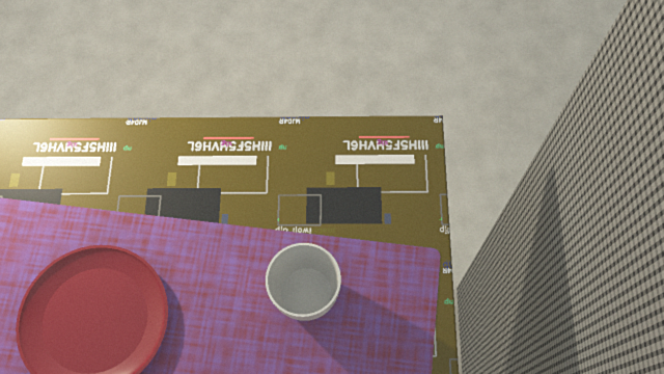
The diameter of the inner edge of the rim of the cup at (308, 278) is 6.8 cm.
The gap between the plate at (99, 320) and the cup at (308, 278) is 11.0 cm.
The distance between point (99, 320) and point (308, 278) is 22.0 cm.
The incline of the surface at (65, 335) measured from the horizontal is 0 degrees.
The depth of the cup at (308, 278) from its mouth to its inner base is 5.6 cm.
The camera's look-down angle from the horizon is 68 degrees.
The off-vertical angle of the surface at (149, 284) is 68 degrees.
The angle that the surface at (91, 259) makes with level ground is 21 degrees.
